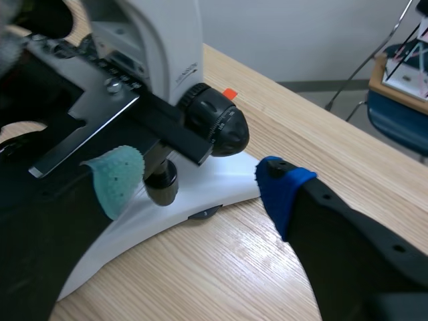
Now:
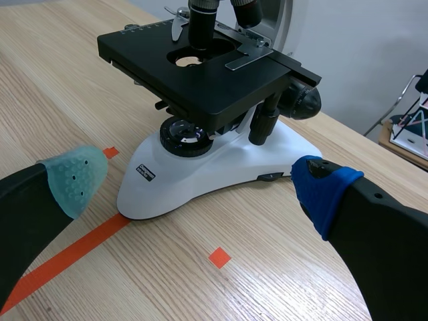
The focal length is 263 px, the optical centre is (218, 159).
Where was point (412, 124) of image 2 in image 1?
[411, 56]
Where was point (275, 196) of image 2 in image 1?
[215, 232]
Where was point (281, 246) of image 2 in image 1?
[217, 305]
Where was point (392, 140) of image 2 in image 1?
[385, 81]
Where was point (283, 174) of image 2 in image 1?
[222, 205]
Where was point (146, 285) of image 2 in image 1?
out of view
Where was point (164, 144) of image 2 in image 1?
hidden
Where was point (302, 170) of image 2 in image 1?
on the gripper
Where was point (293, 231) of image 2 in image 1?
[234, 280]
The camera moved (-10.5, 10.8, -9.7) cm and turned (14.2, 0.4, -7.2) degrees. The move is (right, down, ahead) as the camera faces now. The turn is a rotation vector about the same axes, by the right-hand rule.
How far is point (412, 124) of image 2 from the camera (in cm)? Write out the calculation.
In image 1: (411, 56)
Lens distortion: too large to triangulate
Estimated depth ≈ 107.3 cm
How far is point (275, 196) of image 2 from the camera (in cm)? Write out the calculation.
In image 1: (215, 232)
Lens distortion: small
Without the rotation = (215, 232) rotated by (-14.2, -0.4, 7.2) degrees = (198, 308)
Disparity in y = 308 - 196 = 112 px
Pixels from centre = 308 - 159 = 149 px
Depth = (focal length × move down - pixels from centre × move ahead) / disparity = (263 × 10.8 - 149 × (-9.7)) / 112 = (2840.4 - (-1445.3)) / 112 = 4285.7 / 112 = 38.3 cm
